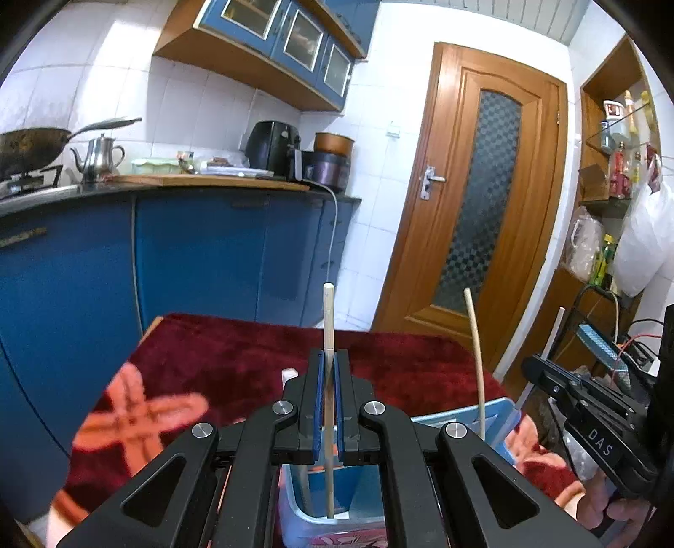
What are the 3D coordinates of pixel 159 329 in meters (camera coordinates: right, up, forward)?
(-0.253, -0.060, 0.319)

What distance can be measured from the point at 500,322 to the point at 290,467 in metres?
1.53

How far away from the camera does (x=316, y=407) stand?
78 millimetres

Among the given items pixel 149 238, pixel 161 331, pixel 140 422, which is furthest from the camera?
pixel 149 238

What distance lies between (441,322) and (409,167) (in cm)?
89.6

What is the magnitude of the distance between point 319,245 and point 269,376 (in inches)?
39.25

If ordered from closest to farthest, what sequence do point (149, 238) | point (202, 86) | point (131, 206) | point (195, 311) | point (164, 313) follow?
point (131, 206) → point (149, 238) → point (164, 313) → point (195, 311) → point (202, 86)

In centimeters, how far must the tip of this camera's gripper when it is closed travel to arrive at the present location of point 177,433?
19.2

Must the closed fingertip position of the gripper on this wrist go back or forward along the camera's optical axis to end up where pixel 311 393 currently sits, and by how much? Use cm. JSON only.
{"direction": "back", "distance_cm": 4.7}

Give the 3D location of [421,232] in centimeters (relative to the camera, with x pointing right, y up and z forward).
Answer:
(46.8, 29.1, 128.8)

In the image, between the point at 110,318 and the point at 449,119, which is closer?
the point at 110,318

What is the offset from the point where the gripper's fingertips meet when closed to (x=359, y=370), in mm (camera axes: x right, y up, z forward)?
(39, -80, 222)

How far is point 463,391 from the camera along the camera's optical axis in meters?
0.34

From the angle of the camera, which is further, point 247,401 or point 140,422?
point 247,401

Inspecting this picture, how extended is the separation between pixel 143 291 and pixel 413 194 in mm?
1268

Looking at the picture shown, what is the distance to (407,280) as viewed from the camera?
1392 millimetres

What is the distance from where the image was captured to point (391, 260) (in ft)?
4.76

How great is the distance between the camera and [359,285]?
1623 mm

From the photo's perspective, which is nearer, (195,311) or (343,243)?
(195,311)

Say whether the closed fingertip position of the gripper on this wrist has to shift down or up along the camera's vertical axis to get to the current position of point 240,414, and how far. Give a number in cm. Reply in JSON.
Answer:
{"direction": "down", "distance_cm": 9.7}

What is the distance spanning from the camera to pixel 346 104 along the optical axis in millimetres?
1317

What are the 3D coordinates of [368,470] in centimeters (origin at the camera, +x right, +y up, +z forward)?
(2.6, -13.0, 15.3)

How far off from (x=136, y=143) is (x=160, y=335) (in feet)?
2.84

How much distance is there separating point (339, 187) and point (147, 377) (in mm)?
1303

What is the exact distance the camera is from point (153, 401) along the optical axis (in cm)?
21.2

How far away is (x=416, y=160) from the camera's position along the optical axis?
122.6cm

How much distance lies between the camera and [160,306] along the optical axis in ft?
1.82
